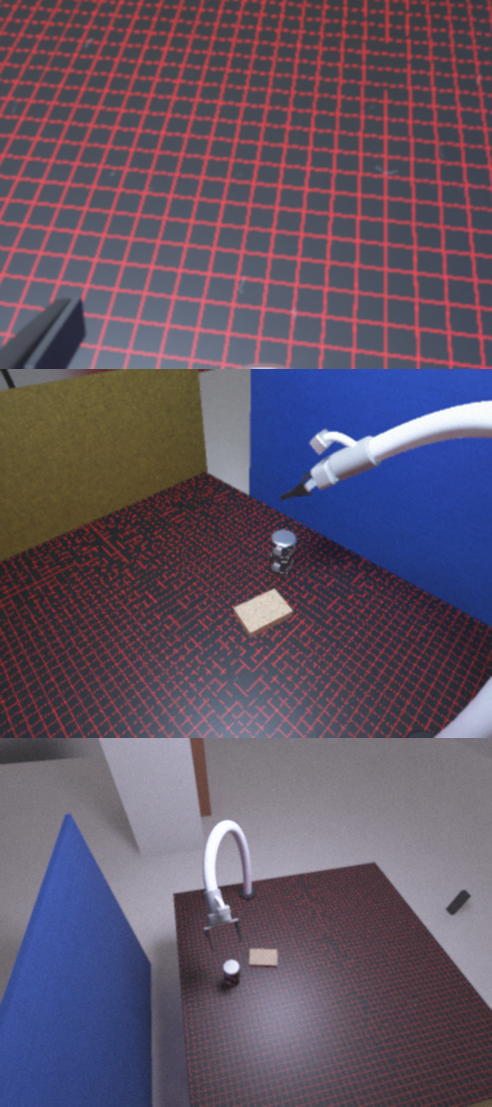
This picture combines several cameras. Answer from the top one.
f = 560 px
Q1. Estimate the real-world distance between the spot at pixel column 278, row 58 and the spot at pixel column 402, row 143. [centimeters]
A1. 15.4cm

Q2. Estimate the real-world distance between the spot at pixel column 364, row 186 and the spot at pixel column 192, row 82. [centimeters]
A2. 19.4cm

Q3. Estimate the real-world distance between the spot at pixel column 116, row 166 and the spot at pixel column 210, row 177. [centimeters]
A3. 8.1cm

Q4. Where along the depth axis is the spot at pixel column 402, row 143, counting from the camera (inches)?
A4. 19.3in

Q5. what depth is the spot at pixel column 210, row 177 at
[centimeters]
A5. 47.2cm

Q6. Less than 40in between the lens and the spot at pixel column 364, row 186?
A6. Yes

